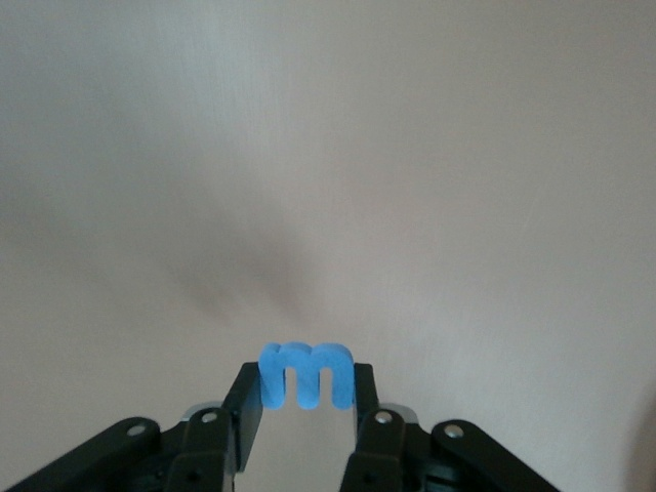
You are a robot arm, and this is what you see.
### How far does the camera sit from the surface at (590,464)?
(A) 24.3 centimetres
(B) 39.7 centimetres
(A)

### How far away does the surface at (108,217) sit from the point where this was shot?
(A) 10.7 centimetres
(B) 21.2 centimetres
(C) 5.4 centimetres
(B)

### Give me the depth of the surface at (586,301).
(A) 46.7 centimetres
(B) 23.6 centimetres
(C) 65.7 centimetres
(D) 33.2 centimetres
(B)

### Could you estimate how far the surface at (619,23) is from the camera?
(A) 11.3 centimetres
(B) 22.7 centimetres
(B)

